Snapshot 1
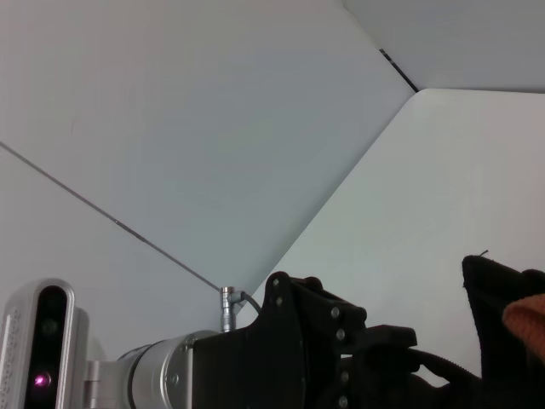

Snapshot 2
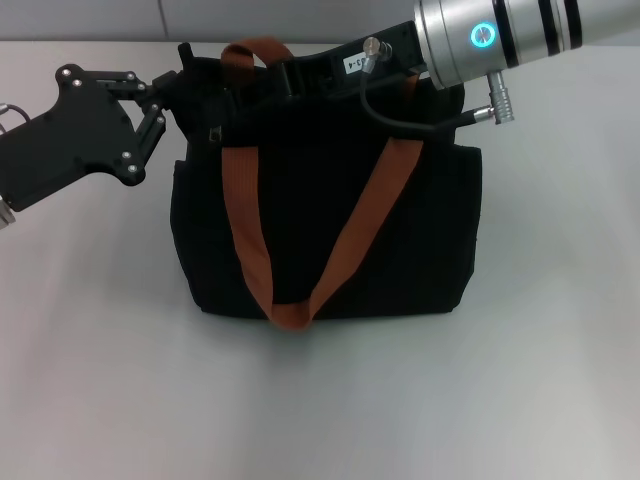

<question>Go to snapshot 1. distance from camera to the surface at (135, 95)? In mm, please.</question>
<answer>630 millimetres.</answer>
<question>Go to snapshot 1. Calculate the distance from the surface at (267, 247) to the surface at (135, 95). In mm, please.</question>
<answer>274 millimetres.</answer>
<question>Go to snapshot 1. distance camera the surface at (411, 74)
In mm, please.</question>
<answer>725 millimetres.</answer>
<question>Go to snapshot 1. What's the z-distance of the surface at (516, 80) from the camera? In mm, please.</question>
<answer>563 millimetres.</answer>
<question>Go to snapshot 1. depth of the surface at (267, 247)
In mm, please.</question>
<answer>743 millimetres.</answer>
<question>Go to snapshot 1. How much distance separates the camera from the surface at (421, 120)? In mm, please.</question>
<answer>687 millimetres.</answer>
